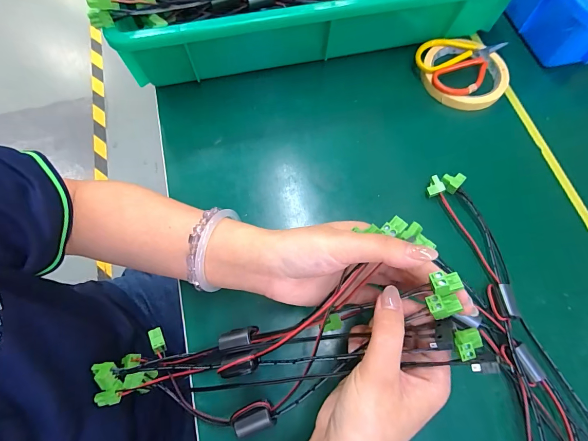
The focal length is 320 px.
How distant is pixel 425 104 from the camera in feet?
1.204

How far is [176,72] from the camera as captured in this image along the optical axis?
1.147 feet

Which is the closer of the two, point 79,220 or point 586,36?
point 79,220

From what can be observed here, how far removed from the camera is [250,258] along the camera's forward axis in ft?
0.718

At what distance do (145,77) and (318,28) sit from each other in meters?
0.188

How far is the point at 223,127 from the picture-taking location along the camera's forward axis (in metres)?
0.349

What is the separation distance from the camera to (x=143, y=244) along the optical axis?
9.84 inches

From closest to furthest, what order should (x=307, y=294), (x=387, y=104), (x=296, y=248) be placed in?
(x=296, y=248) → (x=307, y=294) → (x=387, y=104)

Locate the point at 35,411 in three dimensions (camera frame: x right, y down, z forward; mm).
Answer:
(-174, 129, 217)

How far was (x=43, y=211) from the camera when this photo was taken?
0.243 meters

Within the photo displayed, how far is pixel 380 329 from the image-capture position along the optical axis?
0.614 ft

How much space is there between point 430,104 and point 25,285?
0.419 metres

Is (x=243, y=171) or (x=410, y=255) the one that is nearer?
(x=410, y=255)

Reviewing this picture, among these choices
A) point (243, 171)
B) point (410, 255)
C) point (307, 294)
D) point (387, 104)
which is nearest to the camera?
point (410, 255)

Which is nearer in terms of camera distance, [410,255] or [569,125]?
[410,255]

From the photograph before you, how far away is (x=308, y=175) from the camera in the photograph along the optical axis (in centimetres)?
33.3

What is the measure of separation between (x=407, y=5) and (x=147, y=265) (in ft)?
1.149

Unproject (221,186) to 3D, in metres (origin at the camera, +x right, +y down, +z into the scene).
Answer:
(-0.073, -0.034, 0.328)

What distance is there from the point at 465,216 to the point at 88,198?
0.341 m

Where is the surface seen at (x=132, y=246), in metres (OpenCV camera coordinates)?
(-0.129, 0.021, 0.256)

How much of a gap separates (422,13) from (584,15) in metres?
0.160

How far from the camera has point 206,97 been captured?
369 millimetres
